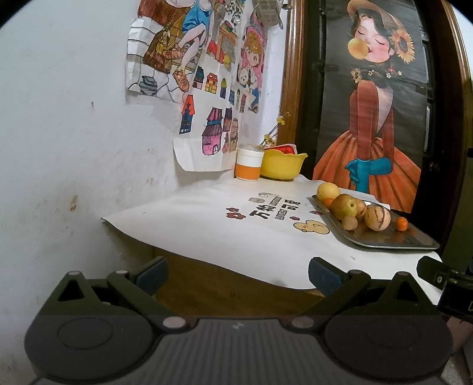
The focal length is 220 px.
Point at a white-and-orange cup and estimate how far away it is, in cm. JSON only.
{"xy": [248, 155], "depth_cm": 65.6}
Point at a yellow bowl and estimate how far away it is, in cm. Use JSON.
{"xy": [278, 165], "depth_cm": 71.6}
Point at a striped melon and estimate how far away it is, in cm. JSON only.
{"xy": [377, 217], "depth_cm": 33.8}
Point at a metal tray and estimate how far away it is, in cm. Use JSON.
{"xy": [413, 238], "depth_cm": 31.9}
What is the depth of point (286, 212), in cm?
40.9
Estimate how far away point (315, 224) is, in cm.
35.9
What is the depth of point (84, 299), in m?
0.061
